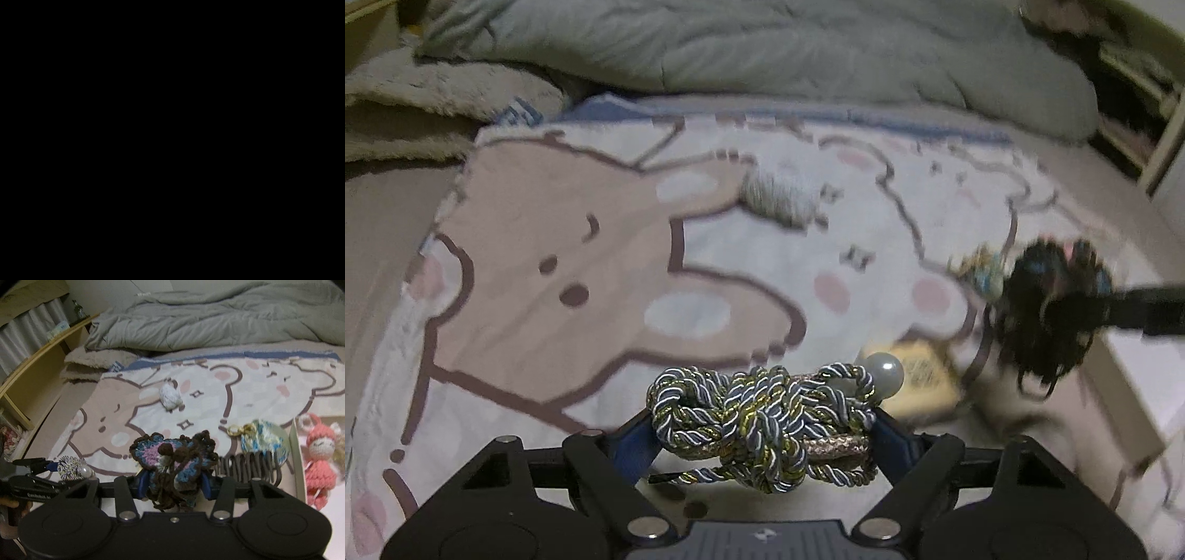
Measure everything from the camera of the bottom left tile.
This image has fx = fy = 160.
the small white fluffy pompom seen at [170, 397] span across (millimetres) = 48
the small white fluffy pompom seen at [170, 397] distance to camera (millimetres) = 366
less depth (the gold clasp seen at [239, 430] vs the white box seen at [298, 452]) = white box
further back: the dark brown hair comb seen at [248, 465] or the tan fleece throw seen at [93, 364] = tan fleece throw
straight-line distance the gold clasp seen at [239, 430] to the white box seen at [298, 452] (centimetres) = 11.3
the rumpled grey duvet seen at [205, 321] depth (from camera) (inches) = 22.3
